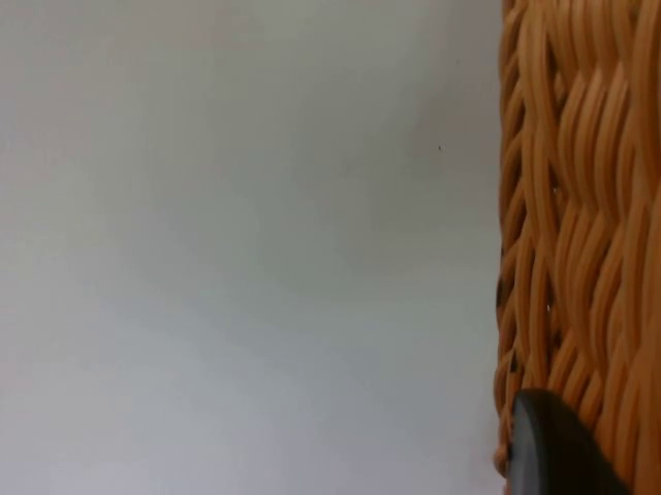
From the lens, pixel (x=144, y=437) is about 24.6 cm away.
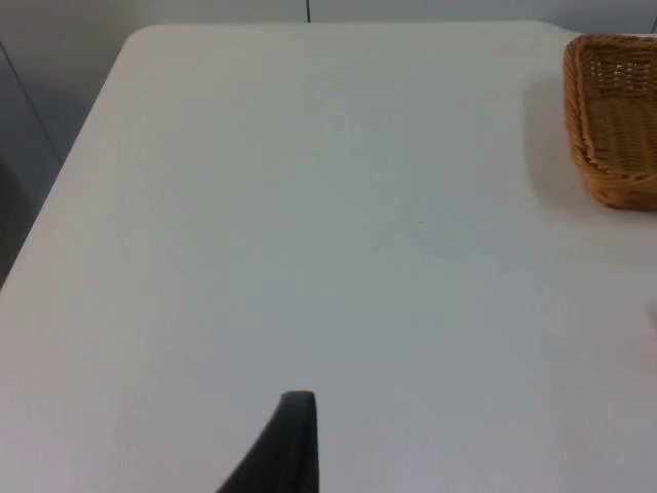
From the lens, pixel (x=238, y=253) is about 53.1 cm away.
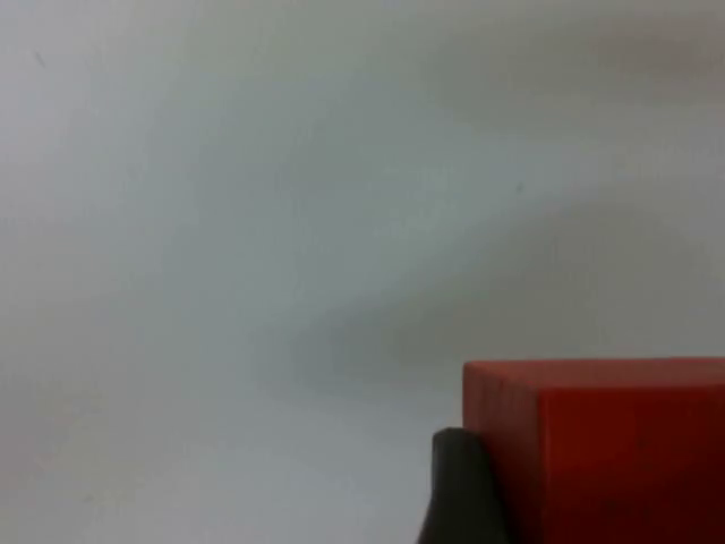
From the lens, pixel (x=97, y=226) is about 20.8 cm away.
